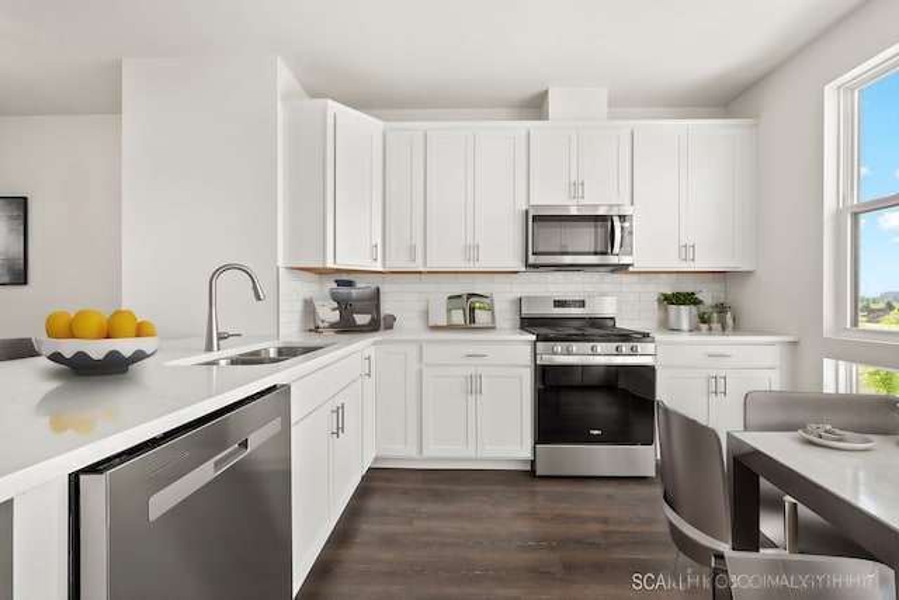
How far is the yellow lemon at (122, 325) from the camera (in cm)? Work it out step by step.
Edge pixels: (107, 323), (138, 323)
True size: about 8.5 cm
Size in pixels = 138 - 107 = 31 px
Focal length: about 500 px
Depth = focal length * true size / size in pixels = 500 * 8.5 / 31 = 137.1 cm
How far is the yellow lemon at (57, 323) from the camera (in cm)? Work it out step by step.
Edge pixels: (44, 324), (71, 324)
True size: about 7.1 cm
Size in pixels = 71 - 44 = 27 px
Depth = focal length * true size / size in pixels = 500 * 7.1 / 27 = 131.5 cm
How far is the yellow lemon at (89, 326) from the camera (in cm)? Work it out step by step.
Edge pixels: (70, 324), (107, 324)
True size: about 9.7 cm
Size in pixels = 107 - 70 = 37 px
Depth = focal length * true size / size in pixels = 500 * 9.7 / 37 = 131.1 cm
